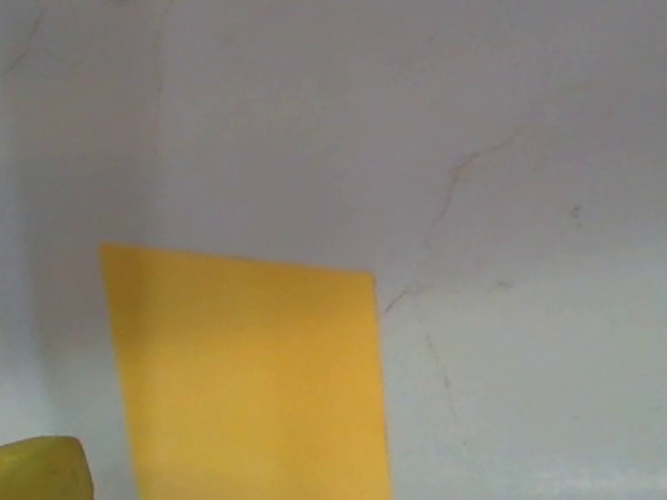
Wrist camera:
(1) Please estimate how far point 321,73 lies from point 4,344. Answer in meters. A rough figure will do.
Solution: About 0.37 meters, straight-line.
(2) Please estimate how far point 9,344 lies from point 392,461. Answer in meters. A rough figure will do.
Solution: About 0.34 meters, straight-line.
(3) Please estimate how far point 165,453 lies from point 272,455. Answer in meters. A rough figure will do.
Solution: About 0.09 meters, straight-line.
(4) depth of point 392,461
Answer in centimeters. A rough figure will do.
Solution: Its depth is about 27 centimeters.
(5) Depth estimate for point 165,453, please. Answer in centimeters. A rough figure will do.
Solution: Depth: 38 centimeters.
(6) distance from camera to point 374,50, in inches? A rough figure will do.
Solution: It's about 9 inches away.
